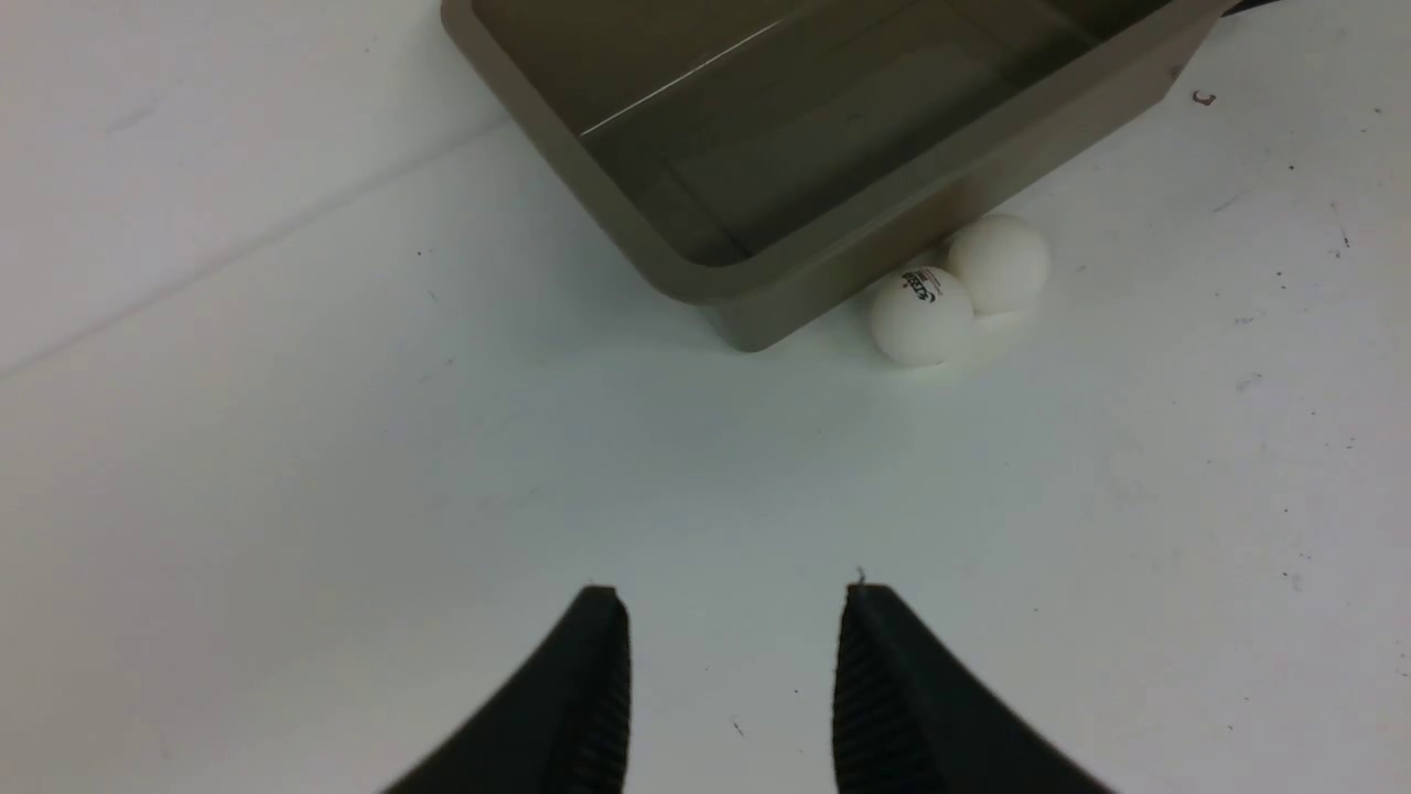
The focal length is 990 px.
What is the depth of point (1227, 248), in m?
0.423
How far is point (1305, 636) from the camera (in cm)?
33.7
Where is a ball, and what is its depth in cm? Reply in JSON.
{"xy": [1001, 263], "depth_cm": 39.5}
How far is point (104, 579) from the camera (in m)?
0.412
